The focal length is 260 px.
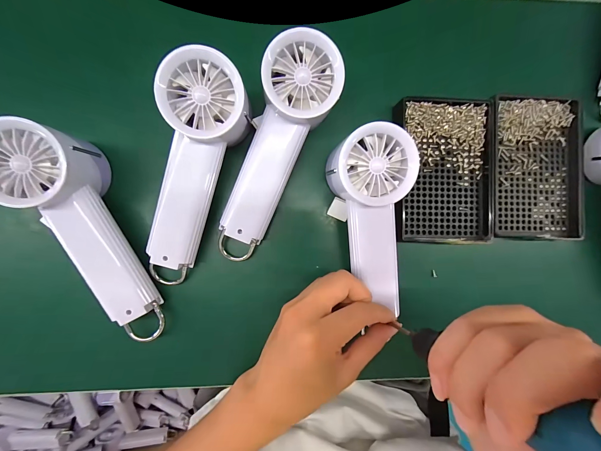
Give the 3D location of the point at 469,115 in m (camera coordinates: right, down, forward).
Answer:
(0.165, -0.107, 0.251)

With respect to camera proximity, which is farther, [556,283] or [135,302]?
[556,283]

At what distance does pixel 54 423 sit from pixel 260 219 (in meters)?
0.866

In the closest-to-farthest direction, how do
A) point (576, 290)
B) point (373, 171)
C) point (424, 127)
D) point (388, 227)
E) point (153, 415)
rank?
point (373, 171) < point (388, 227) < point (424, 127) < point (576, 290) < point (153, 415)

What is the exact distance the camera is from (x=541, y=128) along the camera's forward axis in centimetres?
25.7

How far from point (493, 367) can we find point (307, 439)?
0.847ft

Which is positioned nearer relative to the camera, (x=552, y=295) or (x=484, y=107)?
(x=484, y=107)

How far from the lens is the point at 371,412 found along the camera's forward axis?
31.2cm

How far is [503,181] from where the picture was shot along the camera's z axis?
10.16 inches

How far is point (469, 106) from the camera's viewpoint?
0.822 feet

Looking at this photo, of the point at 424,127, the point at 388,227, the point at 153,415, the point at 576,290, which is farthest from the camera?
the point at 153,415

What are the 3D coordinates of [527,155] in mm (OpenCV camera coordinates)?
(228, -71, 259)

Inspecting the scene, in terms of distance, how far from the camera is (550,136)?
0.261 metres

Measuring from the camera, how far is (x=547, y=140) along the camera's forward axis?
261 mm

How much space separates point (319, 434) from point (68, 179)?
35.7 cm

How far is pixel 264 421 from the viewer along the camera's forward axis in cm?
19.9

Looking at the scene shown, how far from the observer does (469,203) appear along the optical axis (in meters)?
0.255

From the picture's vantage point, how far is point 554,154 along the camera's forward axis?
262 mm

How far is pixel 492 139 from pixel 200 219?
0.284m

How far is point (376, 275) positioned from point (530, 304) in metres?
0.199

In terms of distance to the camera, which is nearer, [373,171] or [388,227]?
[373,171]

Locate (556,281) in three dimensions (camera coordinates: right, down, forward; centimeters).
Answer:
(28.1, 6.1, 28.2)

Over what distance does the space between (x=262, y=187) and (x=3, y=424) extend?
911 millimetres
